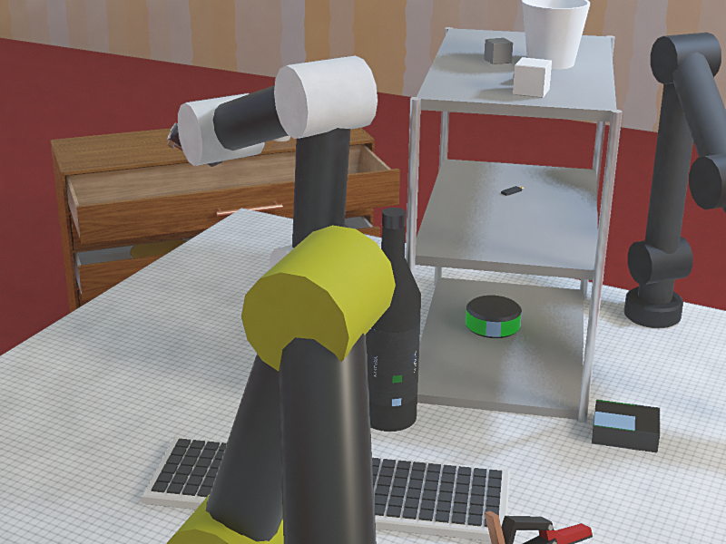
(1) What is the depth value of the cup seen at (554, 30)? No need to be exact.
Solution: 148 cm.
(2) For this image, determine the depth of the box seen at (626, 425). No need to be exact.
Solution: 147 cm.
(3) How far is point (556, 293) beyond point (654, 478) as seen from the camera? No need to be exact.
Solution: 44 cm.
(4) Looking at this photo, what's the depth of the can seen at (493, 316)? No need to be exact.
Solution: 170 cm.
(5) Tell me how far into the scene point (524, 46) sits, measured from the camera. No need to be exact.
Solution: 162 cm.
(6) which is deeper the cube seen at (498, 51) or point (667, 301)
Solution: Point (667, 301).
(7) Point (721, 316) nearer to the lens than point (533, 101)? Return a boolean.
Solution: False
